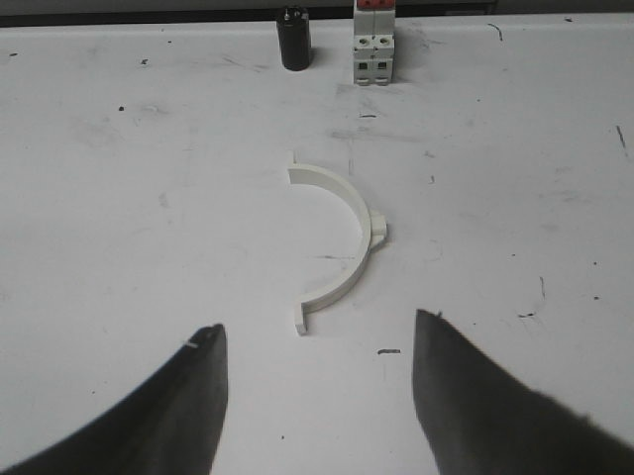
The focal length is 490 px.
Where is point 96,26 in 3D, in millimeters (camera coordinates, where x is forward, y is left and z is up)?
(539, 238, 219)

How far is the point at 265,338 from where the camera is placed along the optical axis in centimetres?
34.2

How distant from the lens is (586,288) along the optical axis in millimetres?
342

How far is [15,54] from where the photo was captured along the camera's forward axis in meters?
0.526

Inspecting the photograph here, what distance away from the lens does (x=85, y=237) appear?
397 mm

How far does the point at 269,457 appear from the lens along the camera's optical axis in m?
0.303

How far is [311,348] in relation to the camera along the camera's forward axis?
336 millimetres

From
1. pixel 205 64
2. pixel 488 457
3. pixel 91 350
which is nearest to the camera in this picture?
pixel 488 457

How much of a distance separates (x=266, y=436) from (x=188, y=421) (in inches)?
9.64

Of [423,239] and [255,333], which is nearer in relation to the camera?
[255,333]

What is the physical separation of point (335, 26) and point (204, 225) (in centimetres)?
25.9

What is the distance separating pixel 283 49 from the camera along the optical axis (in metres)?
0.461

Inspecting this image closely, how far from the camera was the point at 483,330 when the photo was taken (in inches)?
13.09

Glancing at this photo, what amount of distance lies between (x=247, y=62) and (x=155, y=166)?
14.5cm

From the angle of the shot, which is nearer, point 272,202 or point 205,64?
point 272,202

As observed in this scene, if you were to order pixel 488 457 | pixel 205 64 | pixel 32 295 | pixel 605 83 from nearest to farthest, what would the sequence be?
1. pixel 488 457
2. pixel 32 295
3. pixel 605 83
4. pixel 205 64

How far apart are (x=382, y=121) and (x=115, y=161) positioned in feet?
0.791

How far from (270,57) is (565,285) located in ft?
1.105

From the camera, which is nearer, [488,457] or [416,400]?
[488,457]

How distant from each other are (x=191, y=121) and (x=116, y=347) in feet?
0.703

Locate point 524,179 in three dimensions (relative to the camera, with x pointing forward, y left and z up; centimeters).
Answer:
(39.2, -16.8, 3.7)

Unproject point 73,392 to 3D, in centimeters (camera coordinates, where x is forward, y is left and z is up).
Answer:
(33.3, 16.3, -11.3)

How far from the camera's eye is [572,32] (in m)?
0.473
